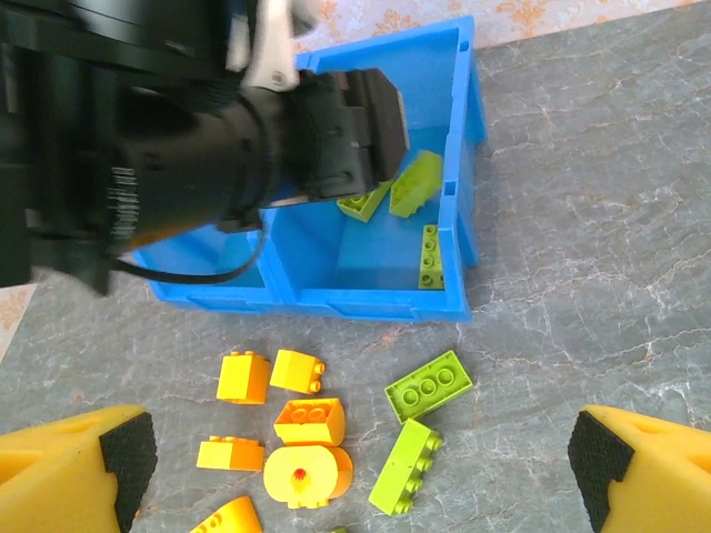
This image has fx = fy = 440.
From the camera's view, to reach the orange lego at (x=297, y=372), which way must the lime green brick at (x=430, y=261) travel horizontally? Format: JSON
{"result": "left"}
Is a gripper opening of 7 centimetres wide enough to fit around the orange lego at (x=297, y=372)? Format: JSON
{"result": true}
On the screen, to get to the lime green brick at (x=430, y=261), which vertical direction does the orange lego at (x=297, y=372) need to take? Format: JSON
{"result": "up"}
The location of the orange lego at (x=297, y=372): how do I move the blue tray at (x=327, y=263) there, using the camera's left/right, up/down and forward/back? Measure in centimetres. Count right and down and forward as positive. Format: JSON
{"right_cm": -2.3, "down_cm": 9.4, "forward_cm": -4.0}
